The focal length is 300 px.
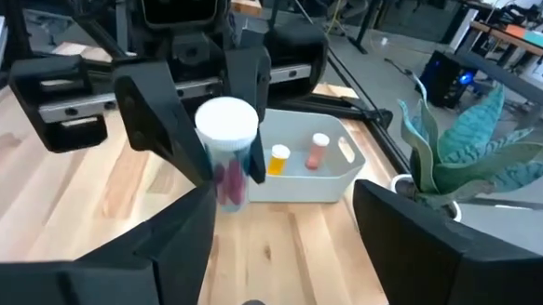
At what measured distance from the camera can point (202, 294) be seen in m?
0.32

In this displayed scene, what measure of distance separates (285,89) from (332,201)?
11.05 inches

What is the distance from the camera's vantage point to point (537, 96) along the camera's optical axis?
8.665 feet

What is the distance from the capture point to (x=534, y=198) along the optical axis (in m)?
2.29

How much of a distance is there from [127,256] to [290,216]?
387 millimetres

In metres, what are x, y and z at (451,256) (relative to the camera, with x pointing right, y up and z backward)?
(0.036, -0.021, -0.063)

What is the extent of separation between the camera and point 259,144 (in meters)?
0.14

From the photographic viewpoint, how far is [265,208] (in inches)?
17.10

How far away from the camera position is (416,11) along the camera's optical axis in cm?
459.2

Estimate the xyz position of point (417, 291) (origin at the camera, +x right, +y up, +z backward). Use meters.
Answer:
(0.035, -0.034, -0.074)

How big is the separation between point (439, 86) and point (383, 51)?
1481mm

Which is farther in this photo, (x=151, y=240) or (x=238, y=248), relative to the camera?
(x=238, y=248)

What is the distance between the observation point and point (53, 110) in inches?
6.21

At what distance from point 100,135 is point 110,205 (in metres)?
0.23

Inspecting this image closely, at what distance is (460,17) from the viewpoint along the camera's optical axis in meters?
4.58

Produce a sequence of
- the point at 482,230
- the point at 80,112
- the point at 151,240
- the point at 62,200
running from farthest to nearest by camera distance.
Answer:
1. the point at 482,230
2. the point at 62,200
3. the point at 80,112
4. the point at 151,240

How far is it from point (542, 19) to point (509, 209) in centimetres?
231.5

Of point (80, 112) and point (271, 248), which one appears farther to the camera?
point (271, 248)

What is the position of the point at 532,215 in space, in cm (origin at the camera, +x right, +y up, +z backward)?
(178.5, -43.0, -212.3)

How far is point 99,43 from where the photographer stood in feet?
1.80

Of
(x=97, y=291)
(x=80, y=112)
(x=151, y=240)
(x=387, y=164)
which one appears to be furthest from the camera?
(x=387, y=164)

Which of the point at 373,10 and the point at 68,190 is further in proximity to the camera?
the point at 373,10
